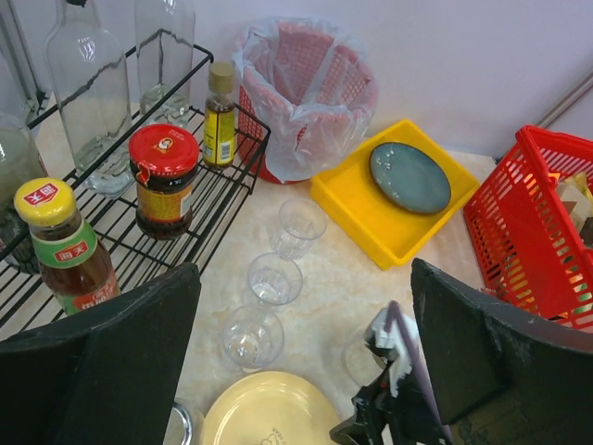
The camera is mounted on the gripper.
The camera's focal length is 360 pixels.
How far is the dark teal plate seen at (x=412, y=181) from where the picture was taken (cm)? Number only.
86.1
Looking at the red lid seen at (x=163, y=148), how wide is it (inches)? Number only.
2.5
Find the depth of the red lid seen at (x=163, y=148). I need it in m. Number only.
0.353
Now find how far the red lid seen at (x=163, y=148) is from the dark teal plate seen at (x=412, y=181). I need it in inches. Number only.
25.5
